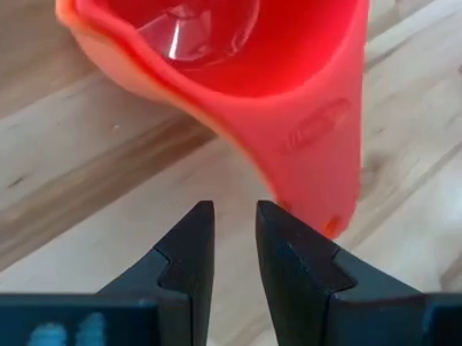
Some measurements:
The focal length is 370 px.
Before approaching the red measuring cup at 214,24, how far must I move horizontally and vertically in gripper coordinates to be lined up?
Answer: 0.7 cm to the left / 5.4 cm up.
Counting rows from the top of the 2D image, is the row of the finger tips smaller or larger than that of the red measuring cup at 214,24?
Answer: Larger.
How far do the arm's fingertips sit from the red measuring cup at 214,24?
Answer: Around 7.3 cm.
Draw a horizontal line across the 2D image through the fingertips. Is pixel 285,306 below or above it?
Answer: Below.
